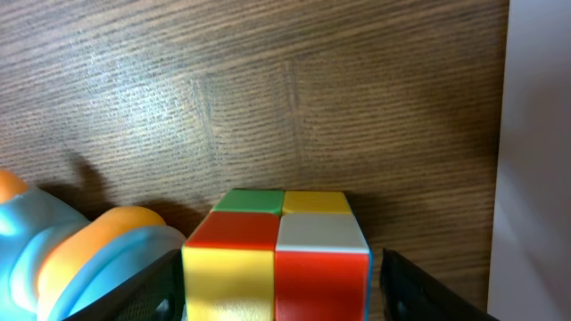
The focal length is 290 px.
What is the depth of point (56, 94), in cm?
12.2
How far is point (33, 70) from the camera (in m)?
0.12
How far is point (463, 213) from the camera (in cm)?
12.0
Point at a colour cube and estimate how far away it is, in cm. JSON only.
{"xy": [278, 258], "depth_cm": 7.4}
